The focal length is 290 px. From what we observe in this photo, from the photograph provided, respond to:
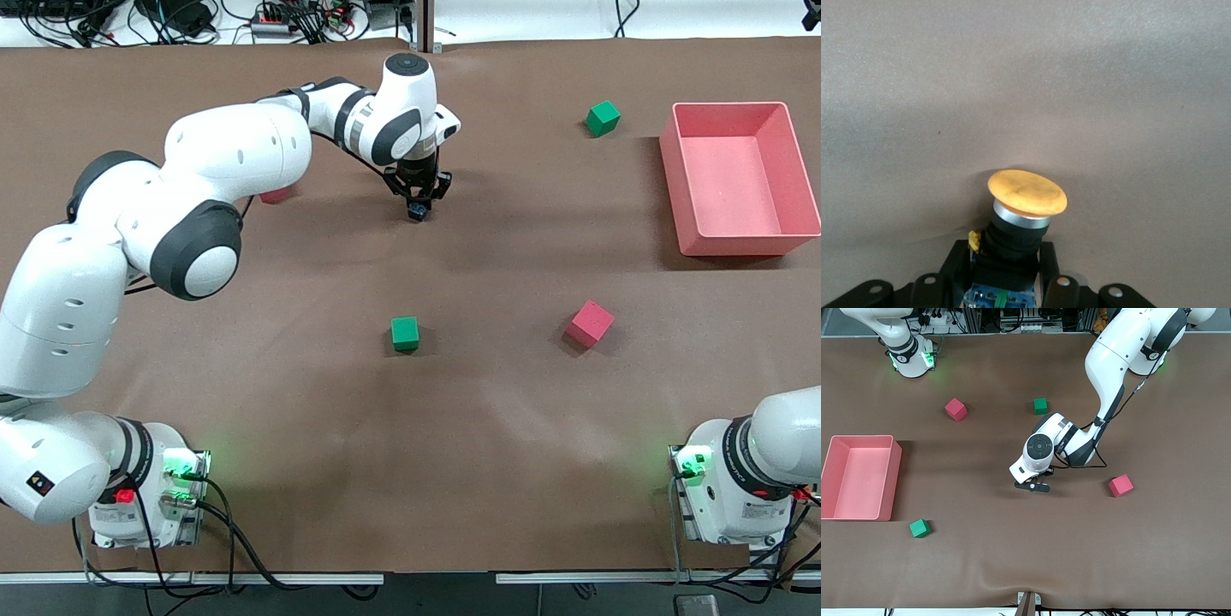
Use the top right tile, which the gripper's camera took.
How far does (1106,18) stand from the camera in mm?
140

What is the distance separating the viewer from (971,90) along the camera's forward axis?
0.144 meters

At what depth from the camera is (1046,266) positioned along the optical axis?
0.133 m

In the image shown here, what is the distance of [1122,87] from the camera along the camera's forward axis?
5.83 inches

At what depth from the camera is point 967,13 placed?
0.136 m

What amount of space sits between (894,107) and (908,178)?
37 mm

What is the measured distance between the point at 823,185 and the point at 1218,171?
21.4 cm

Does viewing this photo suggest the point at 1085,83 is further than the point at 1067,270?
No

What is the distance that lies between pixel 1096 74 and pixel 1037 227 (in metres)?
0.079

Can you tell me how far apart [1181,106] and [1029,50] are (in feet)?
0.274

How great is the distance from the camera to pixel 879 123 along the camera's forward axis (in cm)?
14.5

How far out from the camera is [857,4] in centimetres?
13.2

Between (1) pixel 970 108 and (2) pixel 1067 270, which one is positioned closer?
(1) pixel 970 108

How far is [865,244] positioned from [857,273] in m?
0.020

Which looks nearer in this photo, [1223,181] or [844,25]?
[844,25]

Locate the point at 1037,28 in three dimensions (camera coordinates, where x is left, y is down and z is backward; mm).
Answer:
(-6, -59, -139)

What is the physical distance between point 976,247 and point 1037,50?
0.330ft

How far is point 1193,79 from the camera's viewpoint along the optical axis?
0.149m

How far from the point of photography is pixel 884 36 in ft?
0.446

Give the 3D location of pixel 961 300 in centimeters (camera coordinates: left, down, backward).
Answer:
(3.2, 7.1, -14.1)

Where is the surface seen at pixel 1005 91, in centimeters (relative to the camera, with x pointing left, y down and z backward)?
(1.0, -3.1, -14.5)
